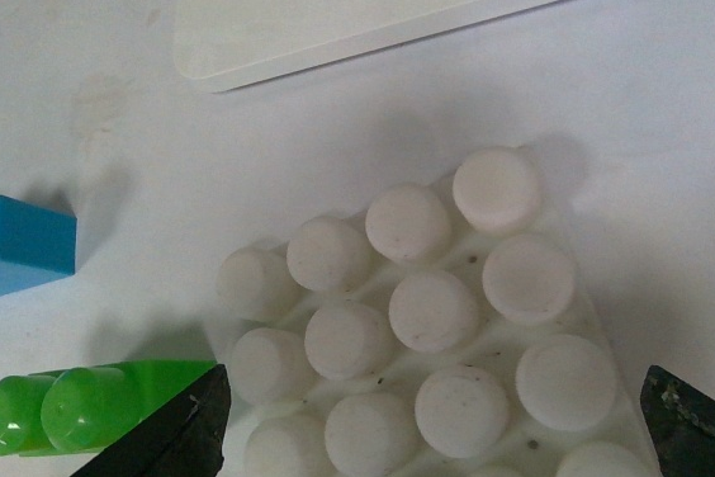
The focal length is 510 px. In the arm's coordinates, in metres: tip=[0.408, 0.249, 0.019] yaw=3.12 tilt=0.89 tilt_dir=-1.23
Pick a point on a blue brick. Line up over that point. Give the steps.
Blue brick: pixel (27, 242)
Going straight down, the gripper lands at: (470, 388)
Error right in the image ~ -0.194 m
Error up in the image ~ 0.062 m
Image right, in the arm's axes = (cos(yaw), sin(yaw)) = (cos(3.12), sin(3.12)) = (-1.000, 0.022)
Image up, in the arm's axes = (-sin(yaw), cos(yaw)) = (-0.022, -1.000)
Move = error right * image right + error up * image up = -0.194 * (-1.000, 0.022) + 0.062 * (-0.022, -1.000) = (0.193, -0.066) m
New position = tip + move = (0.408, 0.249) + (0.193, -0.066) = (0.601, 0.183) m
Length of the move = sqrt(0.193**2 + (-0.066)**2) = 0.204 m
Lined up to begin with (within 0.02 m)? 0.204 >= 0.02, so no
